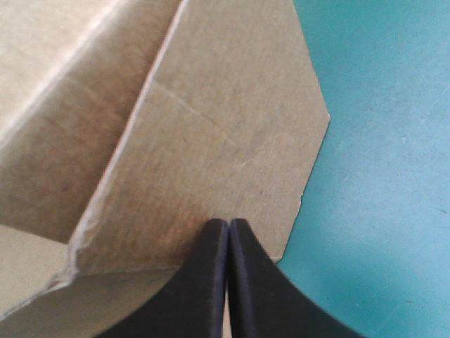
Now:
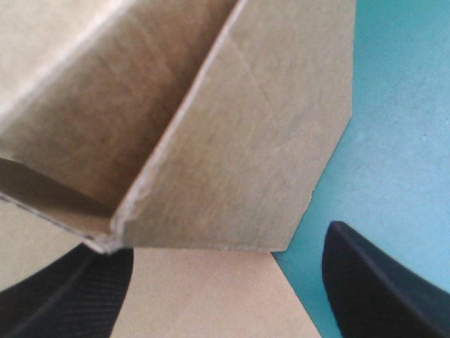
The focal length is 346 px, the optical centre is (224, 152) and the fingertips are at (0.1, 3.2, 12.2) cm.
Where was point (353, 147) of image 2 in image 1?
[336, 157]
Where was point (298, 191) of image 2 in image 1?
[282, 199]
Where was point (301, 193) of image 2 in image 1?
[286, 199]
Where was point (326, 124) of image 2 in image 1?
[299, 132]
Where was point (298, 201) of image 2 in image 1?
[284, 207]
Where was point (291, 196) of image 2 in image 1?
[273, 204]
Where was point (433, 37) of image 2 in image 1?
[398, 42]
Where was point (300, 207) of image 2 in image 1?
[288, 213]
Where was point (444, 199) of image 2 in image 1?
[430, 196]
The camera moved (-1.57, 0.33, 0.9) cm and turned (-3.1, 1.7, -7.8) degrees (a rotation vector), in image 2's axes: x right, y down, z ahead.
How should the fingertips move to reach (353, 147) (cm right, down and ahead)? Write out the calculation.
Same point in image 1: (336, 157)
Lens distortion: small
Without the rotation = (336, 157) rotated by (3.1, -1.7, 7.8) degrees = (324, 153)
Disparity in x = 324 − 353 = -29 px
Pixels from centre = 324 − 224 = 100 px
Depth = (focal length × move right − pixels from centre × move ahead) ÷ disparity = (346 × (-1.57) − 100 × 0.9) ÷ (-29) = (-543.22 − 90) ÷ (-29) = -633.22 ÷ (-29) = 21.8 cm
Right of the camera = (x − centre x) × depth ÷ focal length = (353 − 224) × 21.8 ÷ 346 = 8.1 cm
Down from the camera = (y − centre y) × depth ÷ focal length = (147 − 152) × 21.8 ÷ 346 = -0.3 cm
From the fingertips = (right, down, depth) − fingertips = (8.1, -0.3, 21.8) − (0.1, 3.2, 12.2) = (8.0, -3.5, 9.6) cm
Is that point where the fingertips would close? no
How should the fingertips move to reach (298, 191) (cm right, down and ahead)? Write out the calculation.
Same point in image 1: (282, 199)
Lens distortion: small
Without the rotation = (282, 199) rotated by (3.1, -1.7, 7.8) degrees = (266, 187)
Disparity in x = 266 − 298 = -32 px
Pixels from centre = 266 − 224 = 42 px
Depth = (focal length × move right − pixels from centre × move ahead) ÷ disparity = (346 × (-1.57) − 42 × 0.9) ÷ (-32) = (-543.22 − 37.8) ÷ (-32) = -581.02 ÷ (-32) = 18.2 cm
Right of the camera = (x − centre x) × depth ÷ focal length = (298 − 224) × 18.2 ÷ 346 = 3.9 cm
Down from the camera = (y − centre y) × depth ÷ focal length = (191 − 152) × 18.2 ÷ 346 = 2.1 cm
From the fingertips = (right, down, depth) − fingertips = (3.9, 2.1, 18.2) − (0.1, 3.2, 12.2) = (3.8, -1.1, 6.0) cm
Is that point where the fingertips would close? no
